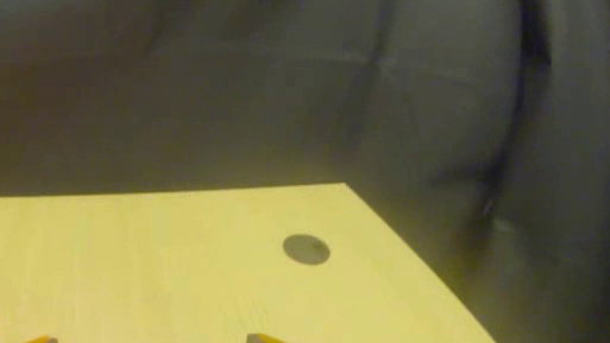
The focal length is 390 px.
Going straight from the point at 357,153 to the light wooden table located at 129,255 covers 36.2 centimetres.
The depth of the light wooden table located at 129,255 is 32.1 centimetres.
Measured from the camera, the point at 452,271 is 59.4 centimetres away.
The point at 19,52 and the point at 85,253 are 26.9 centimetres apart.
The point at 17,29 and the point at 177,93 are 21.1 centimetres apart.
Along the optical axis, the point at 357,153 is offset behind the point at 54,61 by 22.4 centimetres.
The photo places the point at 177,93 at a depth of 42.4 centimetres.
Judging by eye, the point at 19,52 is 31.3 centimetres from the camera.
